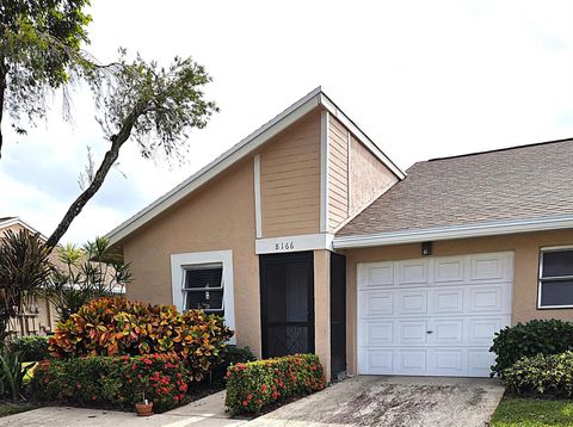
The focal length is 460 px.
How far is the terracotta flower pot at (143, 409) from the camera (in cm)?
683.2
